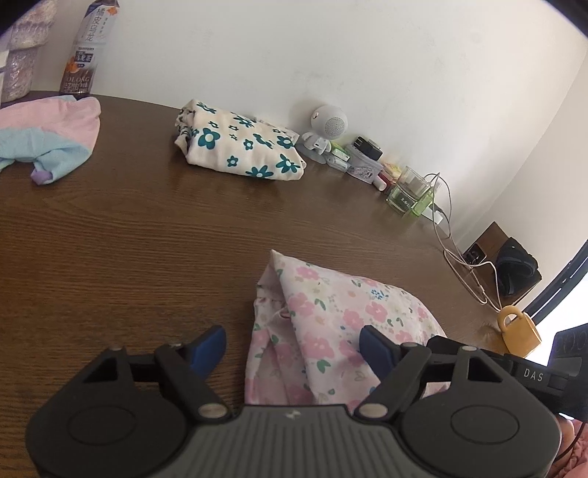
1. What's the z-distance of the spot at (325, 103) from the camera? Answer in inches. Write numbers in words.
twenty-two inches
2. Depth of the spot at (386, 196) from the viewer? Answer in inches. Write numbers in words.
twenty-eight inches
3. Can you tell if the spot at (489, 360) is closer to the camera than the spot at (435, 148)?
yes
4. the spot at (224, 304) or the spot at (386, 275) nearer to camera
the spot at (224, 304)
5. Find the depth of the spot at (323, 53). Answer in inches. Write numbers in words.
eighteen inches
6. What's the straight distance from the spot at (489, 360) over to the spot at (386, 275)? Answer in inches. Write numbers in words.
eleven inches
7. distance from the spot at (224, 304) to the spot at (386, 196)? Answer in inches. Write numbers in words.
twenty-five inches
